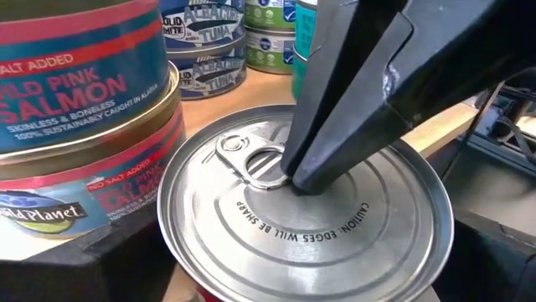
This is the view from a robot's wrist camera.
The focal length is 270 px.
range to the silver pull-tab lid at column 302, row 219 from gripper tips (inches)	1
